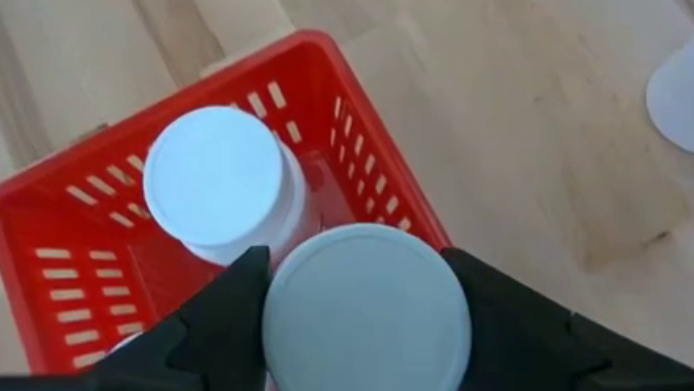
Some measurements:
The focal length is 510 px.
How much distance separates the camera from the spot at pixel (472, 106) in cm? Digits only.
19.3
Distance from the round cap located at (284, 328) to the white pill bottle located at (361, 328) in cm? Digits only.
1.3
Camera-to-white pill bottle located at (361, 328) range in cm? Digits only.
8.7
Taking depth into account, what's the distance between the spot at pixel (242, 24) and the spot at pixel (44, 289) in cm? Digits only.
12.4
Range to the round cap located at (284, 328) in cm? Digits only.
8.7
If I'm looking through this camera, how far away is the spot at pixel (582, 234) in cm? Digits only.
18.2
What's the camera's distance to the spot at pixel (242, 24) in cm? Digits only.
20.4
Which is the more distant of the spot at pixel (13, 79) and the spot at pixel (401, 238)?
spot at pixel (13, 79)
